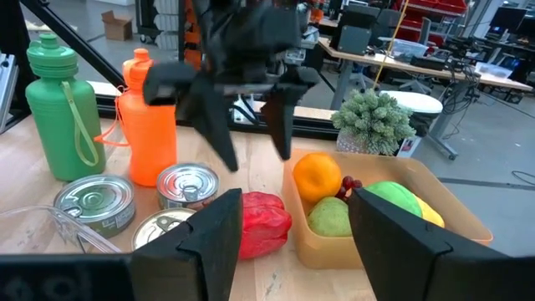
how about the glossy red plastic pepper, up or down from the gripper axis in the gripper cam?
Down
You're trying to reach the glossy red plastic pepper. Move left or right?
Left
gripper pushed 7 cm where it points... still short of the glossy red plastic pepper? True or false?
True
